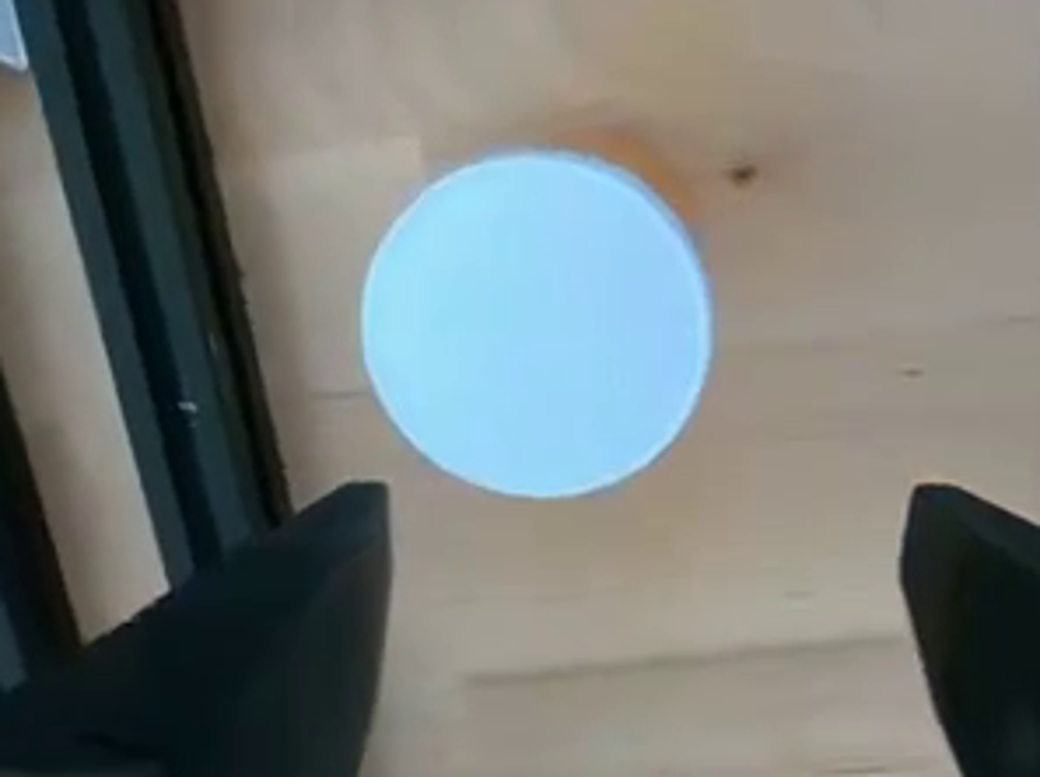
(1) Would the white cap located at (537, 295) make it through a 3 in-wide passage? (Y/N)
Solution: Y
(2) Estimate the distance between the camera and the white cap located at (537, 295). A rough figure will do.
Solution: 6 in
